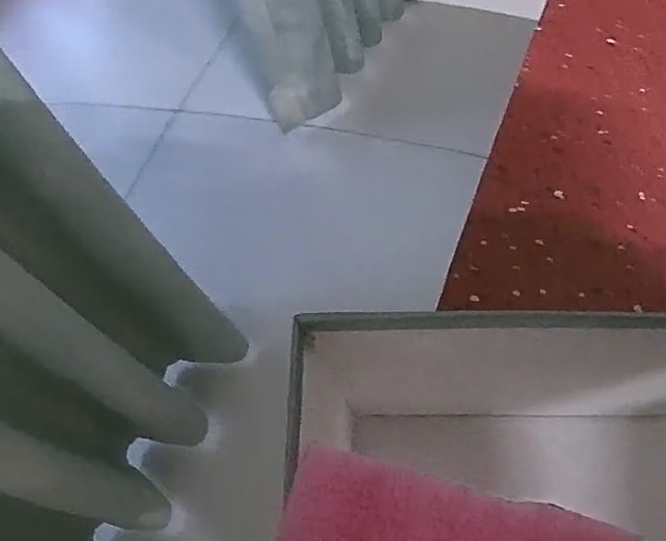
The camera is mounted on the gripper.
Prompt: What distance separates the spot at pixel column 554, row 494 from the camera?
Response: The spot at pixel column 554, row 494 sits about 21.8 centimetres away.

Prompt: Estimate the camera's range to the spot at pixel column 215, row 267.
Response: 96.8 centimetres.

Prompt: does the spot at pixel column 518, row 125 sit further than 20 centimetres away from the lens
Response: Yep.

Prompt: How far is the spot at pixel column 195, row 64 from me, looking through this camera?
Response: Estimated at 121.0 centimetres.

